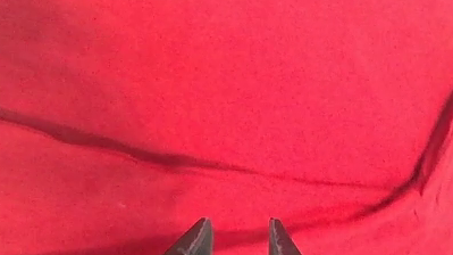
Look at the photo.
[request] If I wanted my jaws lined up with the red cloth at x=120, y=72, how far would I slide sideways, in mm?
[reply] left 54
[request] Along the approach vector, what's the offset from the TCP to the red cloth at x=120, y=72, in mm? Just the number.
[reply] 76
